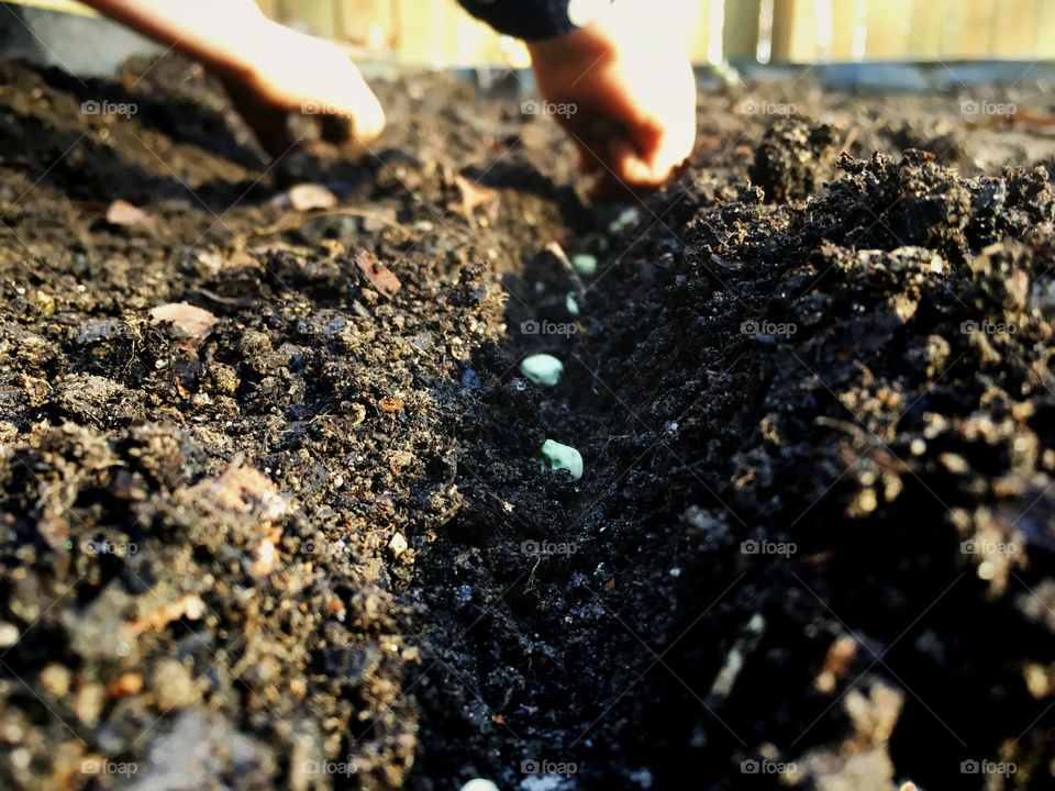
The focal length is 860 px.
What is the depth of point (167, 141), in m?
0.33
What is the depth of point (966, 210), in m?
0.20
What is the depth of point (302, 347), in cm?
22.8
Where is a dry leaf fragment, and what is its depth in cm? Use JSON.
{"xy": [241, 492], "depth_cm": 18.6}
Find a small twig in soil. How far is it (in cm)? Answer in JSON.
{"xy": [314, 215], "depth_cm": 29.0}
